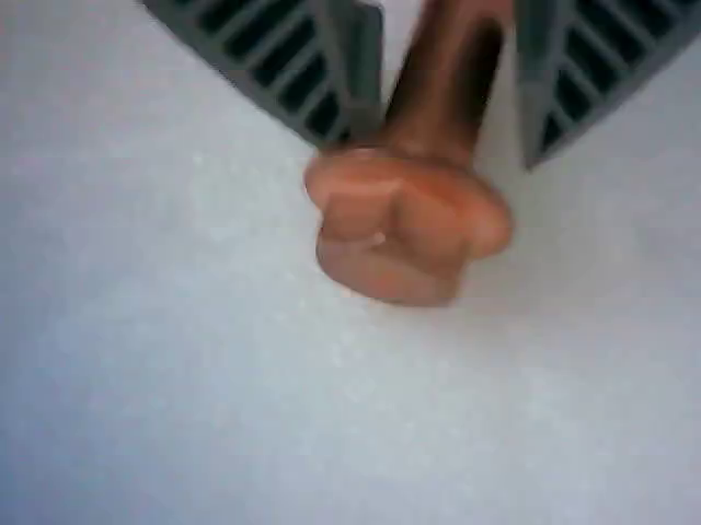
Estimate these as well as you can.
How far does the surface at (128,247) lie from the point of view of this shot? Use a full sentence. The image puts the surface at (128,247) at a depth of 13.3 cm.
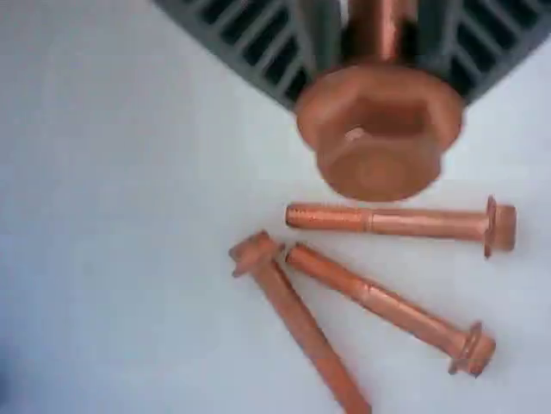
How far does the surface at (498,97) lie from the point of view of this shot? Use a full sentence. The image puts the surface at (498,97) at a depth of 27.4 cm.
